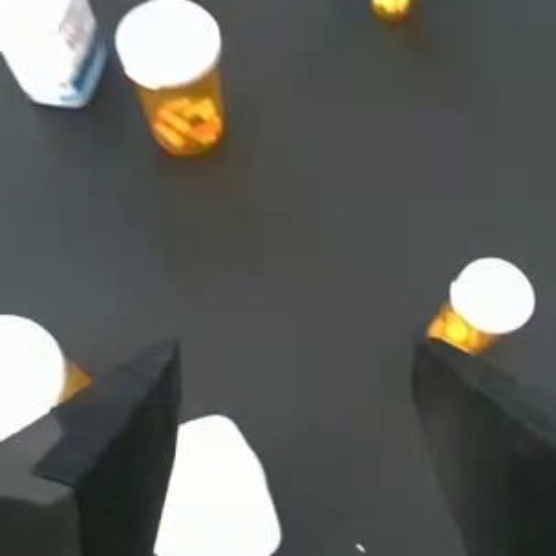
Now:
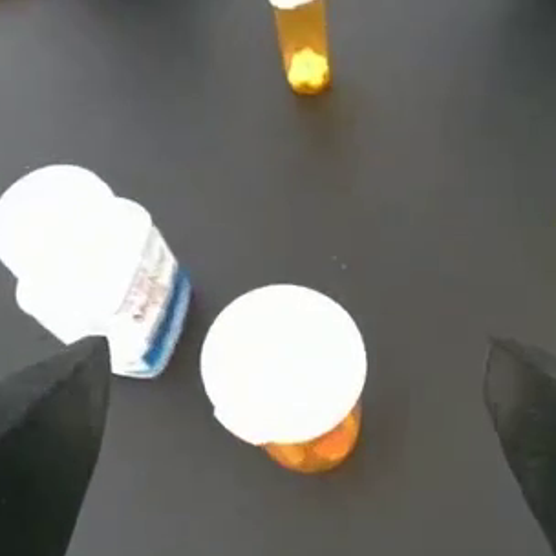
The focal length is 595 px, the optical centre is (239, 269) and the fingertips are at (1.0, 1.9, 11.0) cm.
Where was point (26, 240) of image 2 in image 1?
out of view
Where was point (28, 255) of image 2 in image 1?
out of view
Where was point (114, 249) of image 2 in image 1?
out of view
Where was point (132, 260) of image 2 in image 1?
out of view
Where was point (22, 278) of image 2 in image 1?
out of view
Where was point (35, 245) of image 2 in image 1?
out of view
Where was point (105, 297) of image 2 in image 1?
[47, 17]
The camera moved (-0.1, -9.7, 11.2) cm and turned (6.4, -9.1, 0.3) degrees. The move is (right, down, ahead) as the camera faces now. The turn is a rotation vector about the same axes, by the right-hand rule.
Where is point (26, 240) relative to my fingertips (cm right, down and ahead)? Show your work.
Same point in image 1: out of view, so can't triangulate
Estimated depth ≈ 18.9 cm
Right of the camera = (x - centre x) · depth / focal length = (26 - 239) · 18.9 / 595 = -6.8 cm
Down from the camera = (y - centre y) · depth / focal length = (240 - 269) · 18.9 / 595 = -0.9 cm
From the fingertips = (right, down, depth) - fingertips = (-6.8, -0.9, 18.9) - (1.0, 1.9, 11.0) = (-7.8, -2.8, 7.9) cm
Would the fingertips close on that exact spot? no
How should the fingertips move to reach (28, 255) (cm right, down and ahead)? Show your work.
Same point in image 1: out of view, so can't triangulate
Estimated depth ≈ 18.8 cm
Right of the camera = (x - centre x) · depth / focal length = (28 - 239) · 18.8 / 595 = -6.7 cm
Down from the camera = (y - centre y) · depth / focal length = (255 - 269) · 18.8 / 595 = -0.4 cm
From the fingertips = (right, down, depth) - fingertips = (-6.7, -0.4, 18.8) - (1.0, 1.9, 11.0) = (-7.7, -2.3, 7.8) cm
Would the fingertips close on that exact spot? no
